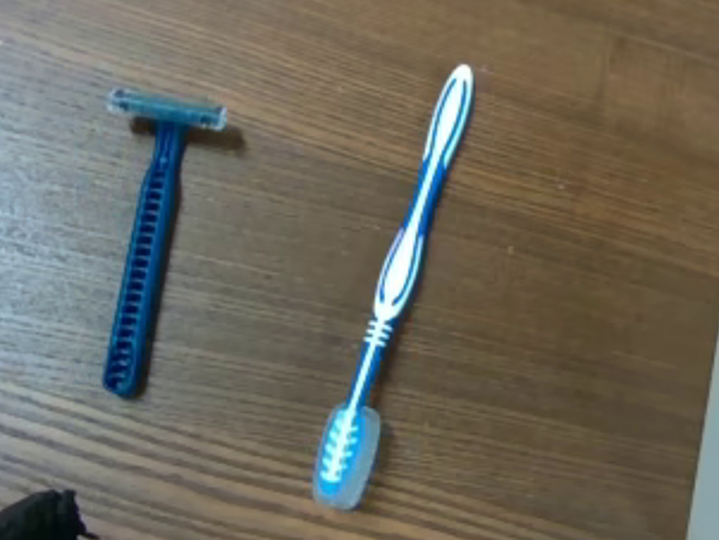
Camera-to-pixel <228, 445> range? Answer in cm. -> roughly 30 cm
distance camera pixel <323, 483>
Answer in cm. -> roughly 28 cm
Can you measure pixel <247, 369> to pixel <462, 146>? Answer in cm. -> roughly 13 cm
Distance of pixel <154, 146> from the lens? Answer in cm. -> roughly 31 cm
distance camera pixel <72, 247>
Answer in cm. -> roughly 31 cm
